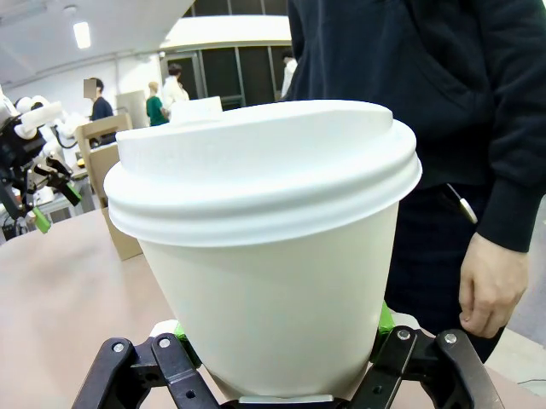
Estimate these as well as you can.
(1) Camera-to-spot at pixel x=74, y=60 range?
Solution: Somewhere near 4353 millimetres.
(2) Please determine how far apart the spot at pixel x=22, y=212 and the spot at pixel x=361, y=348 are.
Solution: Approximately 453 millimetres.
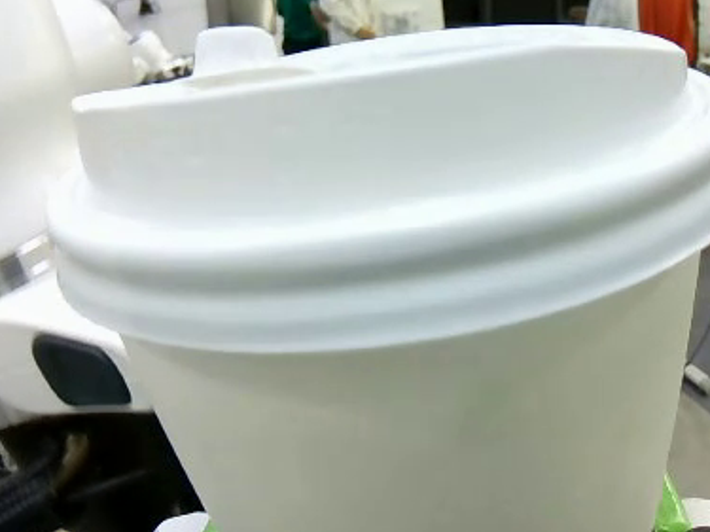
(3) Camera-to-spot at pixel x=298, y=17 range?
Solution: Somewhere near 4369 millimetres.
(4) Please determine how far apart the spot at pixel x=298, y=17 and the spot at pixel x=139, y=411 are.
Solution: Approximately 4512 millimetres.
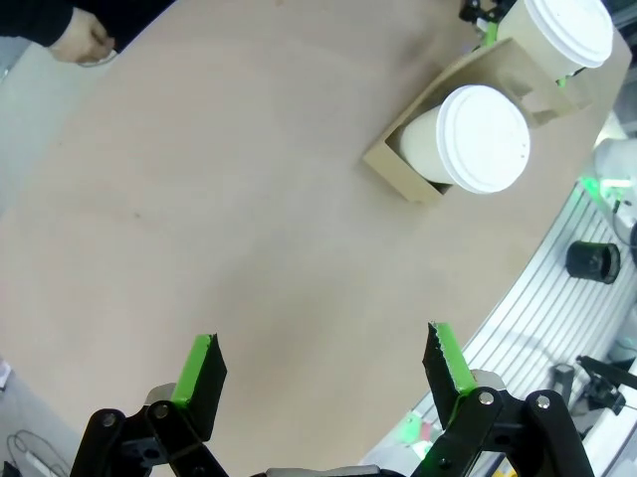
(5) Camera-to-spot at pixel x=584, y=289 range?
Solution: Somewhere near 641 millimetres.
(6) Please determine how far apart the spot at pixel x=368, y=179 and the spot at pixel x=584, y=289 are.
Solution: Approximately 598 millimetres.
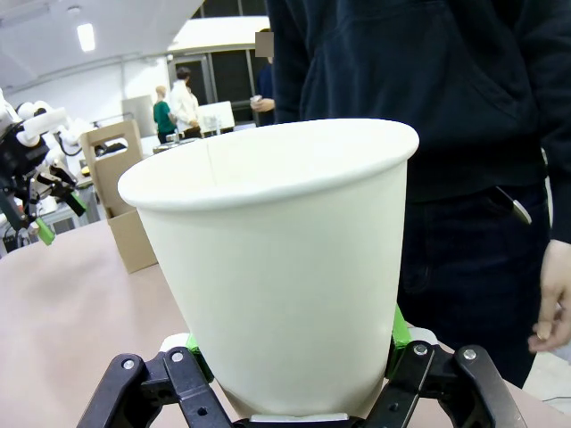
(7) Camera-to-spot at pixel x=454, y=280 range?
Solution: Somewhere near 330 millimetres.
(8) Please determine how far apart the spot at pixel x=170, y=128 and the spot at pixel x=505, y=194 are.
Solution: Approximately 4298 millimetres.
